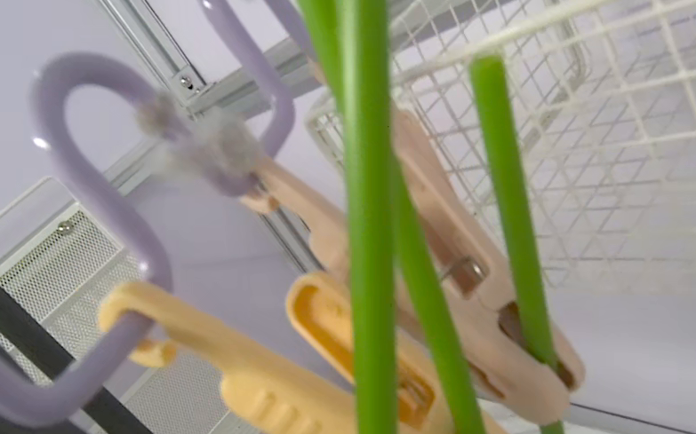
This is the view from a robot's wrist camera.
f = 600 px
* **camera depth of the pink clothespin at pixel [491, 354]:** 101 millimetres
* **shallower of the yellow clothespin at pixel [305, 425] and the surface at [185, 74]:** the yellow clothespin at pixel [305, 425]
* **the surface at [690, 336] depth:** 413 millimetres
